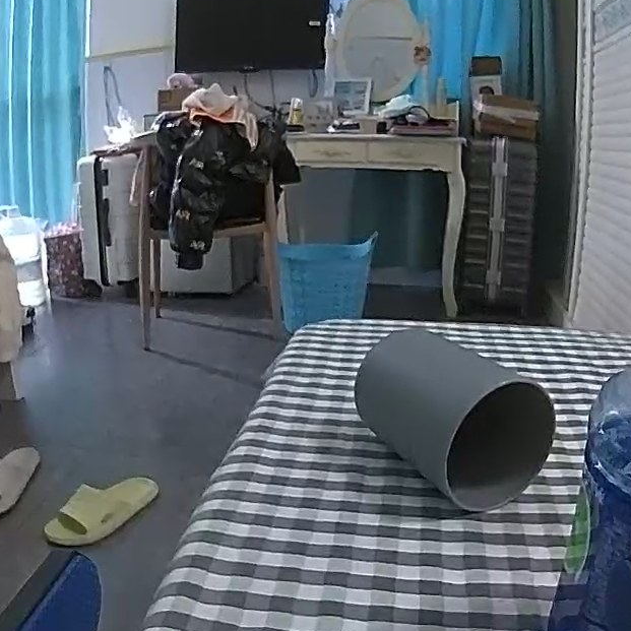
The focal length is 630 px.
### With pixel rows counted downward from the top edge, which has the smaller row number, the black flat-screen television @ (235, 25) or the grey cylinder @ (461, 411)?
the black flat-screen television

### Turn the image a quarter turn counterclockwise. Which of the grey cylinder @ (461, 411) or the black flat-screen television @ (235, 25) would then be further left?
the black flat-screen television

### To make 'the grey cylinder @ (461, 411) is ___ the camera than the black flat-screen television @ (235, 25)' true, which would you put in the blank, closer to or farther from?
closer to

### Would the black flat-screen television @ (235, 25) take up less room on the table than the grey cylinder @ (461, 411)?
no

### Photographed from the same distance, which would take up more pixels in the image, the black flat-screen television @ (235, 25) or the grey cylinder @ (461, 411)?
the black flat-screen television

### Should a gripper that must stay clear of the grey cylinder @ (461, 411) avoid moving right from the black flat-screen television @ (235, 25), as seen by the camera?
yes

